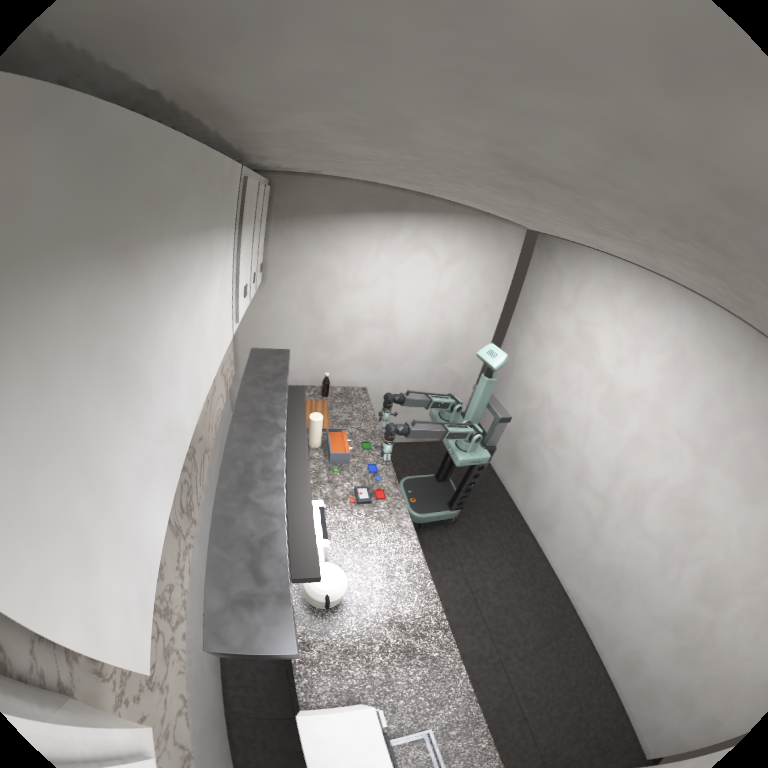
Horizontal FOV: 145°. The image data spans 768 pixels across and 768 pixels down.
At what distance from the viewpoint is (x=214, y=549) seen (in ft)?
1.869

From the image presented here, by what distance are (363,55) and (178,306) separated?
731 millimetres

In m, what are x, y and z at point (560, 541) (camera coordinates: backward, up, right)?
(-2.309, -1.514, 1.696)

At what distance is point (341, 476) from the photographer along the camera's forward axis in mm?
1877

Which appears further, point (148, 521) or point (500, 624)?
point (500, 624)

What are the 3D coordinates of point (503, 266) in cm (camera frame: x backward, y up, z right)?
(-263.9, 113.7, 115.6)

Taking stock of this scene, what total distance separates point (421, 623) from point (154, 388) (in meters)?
1.461

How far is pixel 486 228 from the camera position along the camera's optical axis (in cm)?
239.2

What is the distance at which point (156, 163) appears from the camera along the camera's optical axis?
0.373 meters

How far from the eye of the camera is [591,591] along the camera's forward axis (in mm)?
1804

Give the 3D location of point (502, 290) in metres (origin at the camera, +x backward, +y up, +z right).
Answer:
(-2.785, 0.934, 1.184)

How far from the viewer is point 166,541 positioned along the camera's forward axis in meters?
0.909

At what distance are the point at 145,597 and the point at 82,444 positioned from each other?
1.178 ft

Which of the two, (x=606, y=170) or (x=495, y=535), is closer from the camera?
(x=606, y=170)

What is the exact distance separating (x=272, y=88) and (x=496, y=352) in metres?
1.859

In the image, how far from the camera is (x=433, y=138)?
64.3 cm

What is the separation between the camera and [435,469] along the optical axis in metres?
3.326

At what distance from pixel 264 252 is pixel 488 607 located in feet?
11.257

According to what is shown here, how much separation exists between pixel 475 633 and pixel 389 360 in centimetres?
258.5

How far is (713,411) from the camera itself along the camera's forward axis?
111.2 centimetres

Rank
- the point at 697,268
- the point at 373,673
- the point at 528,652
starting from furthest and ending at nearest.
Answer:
the point at 528,652 > the point at 373,673 > the point at 697,268

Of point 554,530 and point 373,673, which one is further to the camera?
point 554,530

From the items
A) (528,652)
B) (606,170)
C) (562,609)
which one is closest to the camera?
(606,170)
